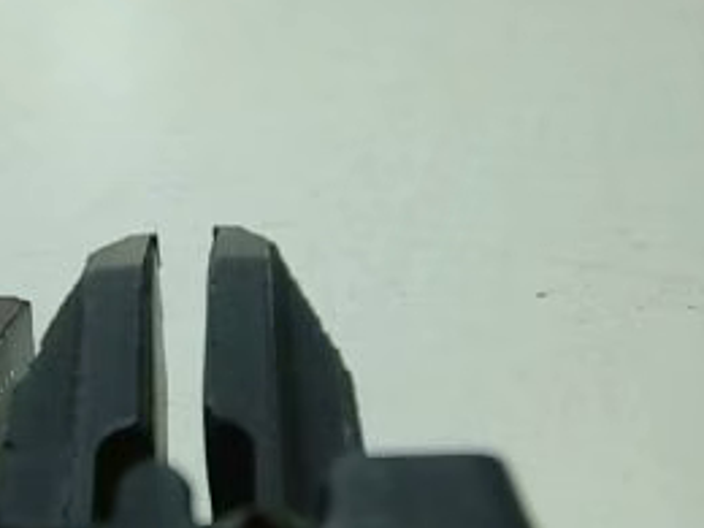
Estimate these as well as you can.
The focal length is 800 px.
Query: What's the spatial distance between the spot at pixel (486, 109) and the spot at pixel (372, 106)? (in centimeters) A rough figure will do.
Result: ~4 centimetres
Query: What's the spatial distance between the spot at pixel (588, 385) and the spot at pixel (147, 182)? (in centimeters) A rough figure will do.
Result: ~17 centimetres
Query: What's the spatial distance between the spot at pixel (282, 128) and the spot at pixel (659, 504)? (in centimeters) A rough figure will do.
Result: ~20 centimetres
